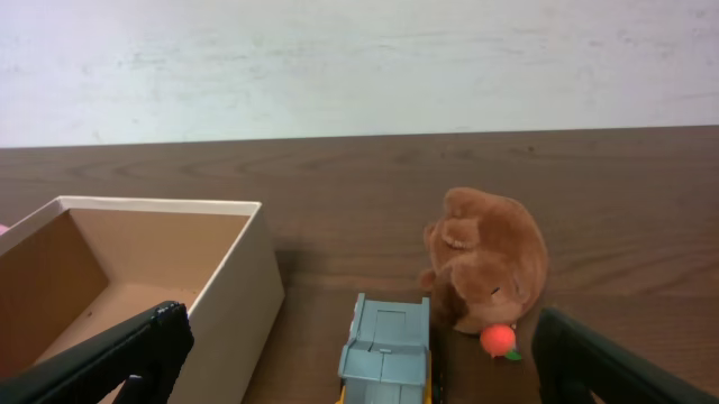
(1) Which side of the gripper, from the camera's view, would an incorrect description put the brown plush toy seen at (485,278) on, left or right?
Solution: Left
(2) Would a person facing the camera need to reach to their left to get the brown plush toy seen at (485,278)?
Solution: Yes
